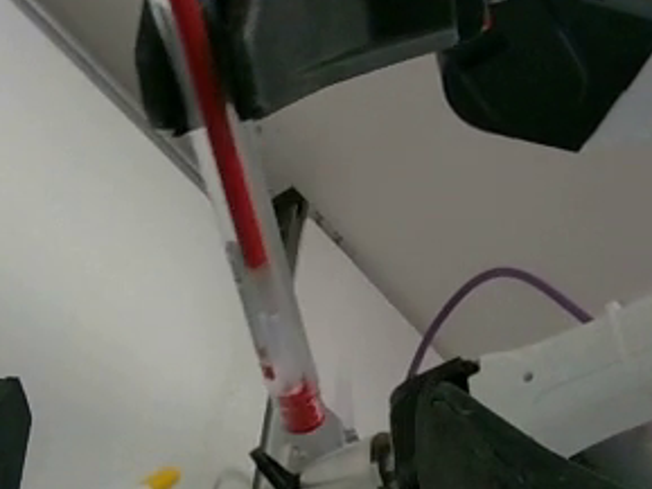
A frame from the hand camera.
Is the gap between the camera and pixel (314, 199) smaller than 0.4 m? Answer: Nope
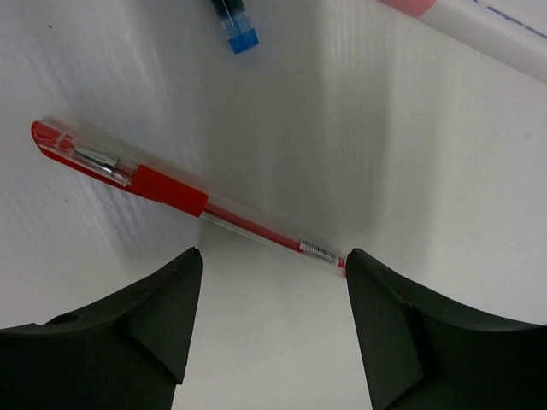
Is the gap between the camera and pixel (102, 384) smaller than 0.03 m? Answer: Nope
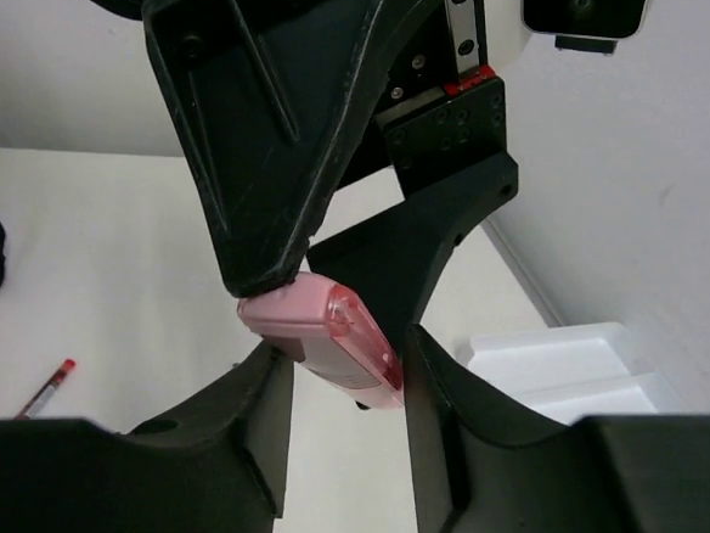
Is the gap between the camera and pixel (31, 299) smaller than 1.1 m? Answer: Yep
